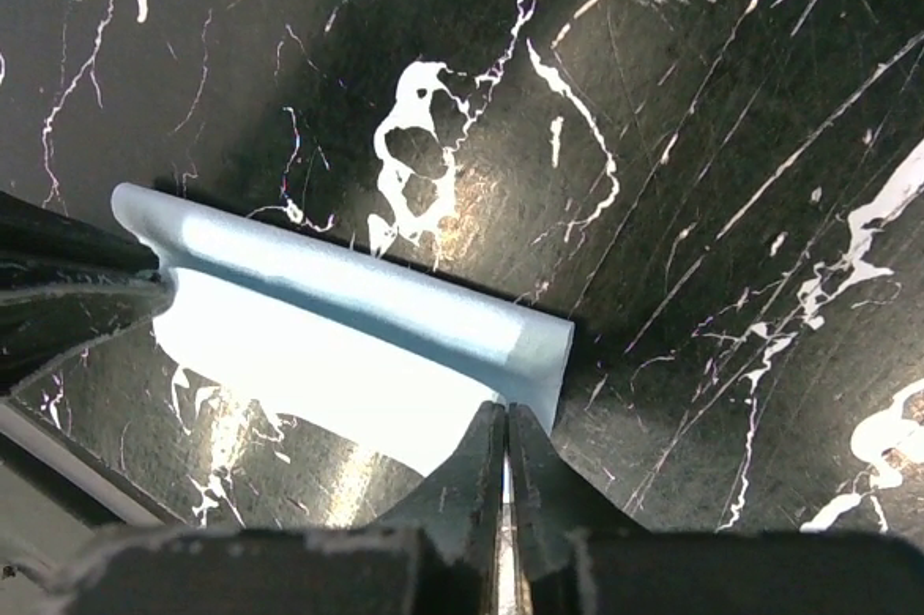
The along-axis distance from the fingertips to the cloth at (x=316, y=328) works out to 3 cm.
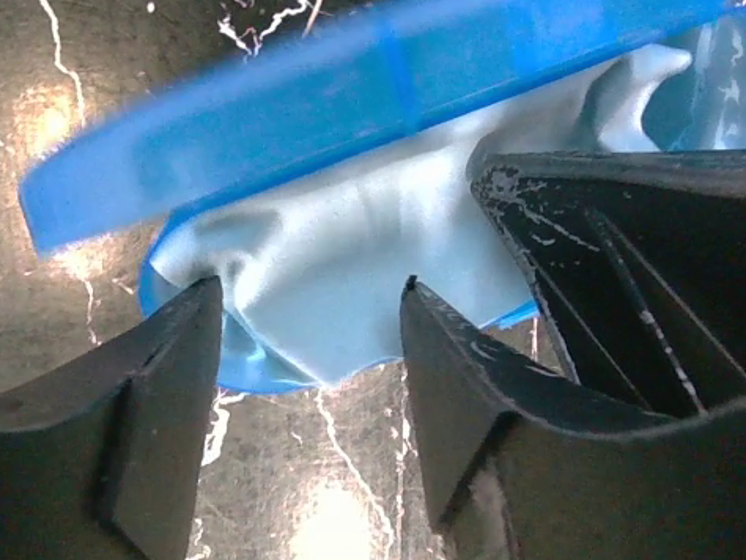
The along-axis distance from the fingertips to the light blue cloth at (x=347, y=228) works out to 2 cm.
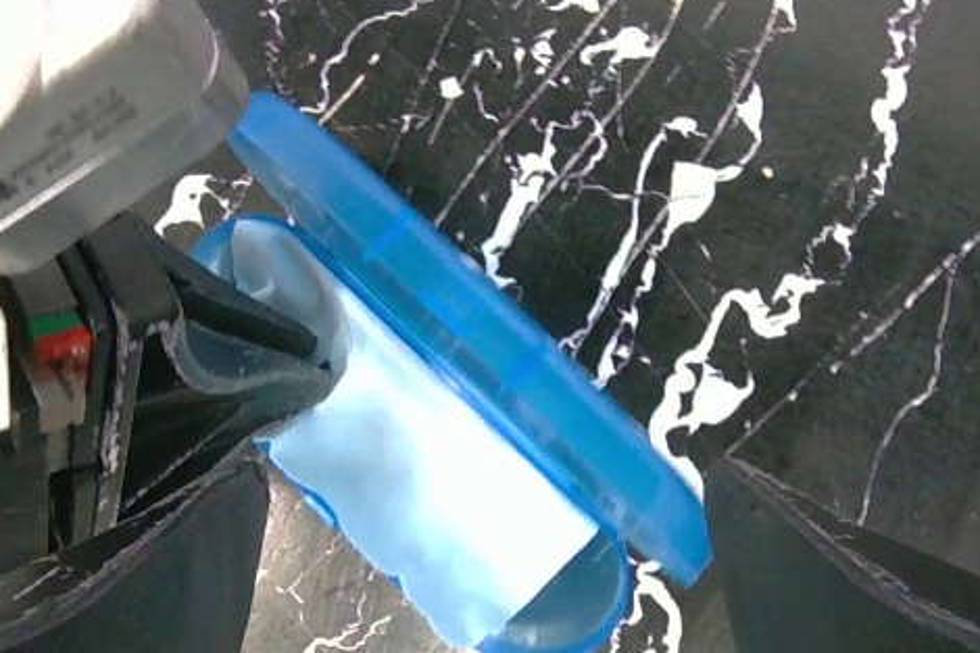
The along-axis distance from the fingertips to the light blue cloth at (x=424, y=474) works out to 6 cm.
